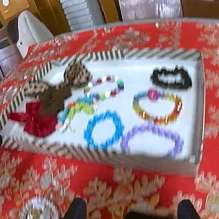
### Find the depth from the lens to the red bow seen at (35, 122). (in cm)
Looks like 30.0 cm.

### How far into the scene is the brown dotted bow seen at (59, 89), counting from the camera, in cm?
Looks like 35.9 cm.

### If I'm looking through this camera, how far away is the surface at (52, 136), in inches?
It's about 11.4 in away.

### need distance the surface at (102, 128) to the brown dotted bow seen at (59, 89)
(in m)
0.141 m

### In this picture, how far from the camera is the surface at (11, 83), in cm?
Estimated at 54.7 cm.

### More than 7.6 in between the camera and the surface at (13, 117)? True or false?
True.

